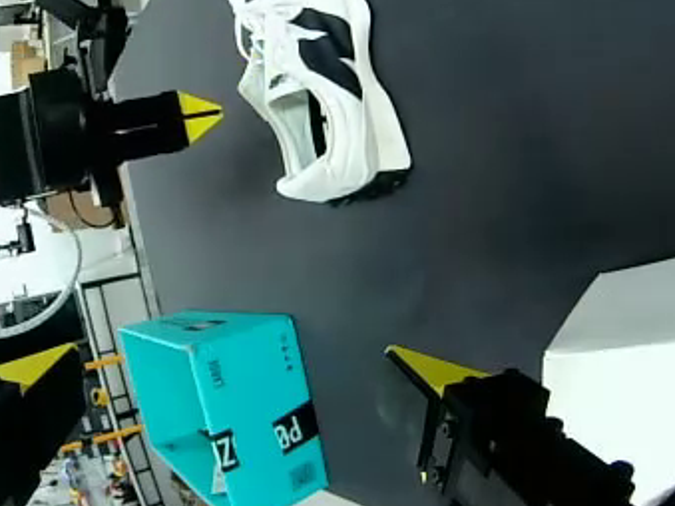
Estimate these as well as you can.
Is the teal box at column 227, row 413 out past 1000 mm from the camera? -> no
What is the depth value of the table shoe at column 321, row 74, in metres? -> 0.334 m
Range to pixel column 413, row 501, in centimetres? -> 46.1 cm
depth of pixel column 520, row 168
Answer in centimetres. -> 31.0 cm
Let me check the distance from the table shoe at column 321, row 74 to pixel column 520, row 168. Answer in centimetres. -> 18.3 cm
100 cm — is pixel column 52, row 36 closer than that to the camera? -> no
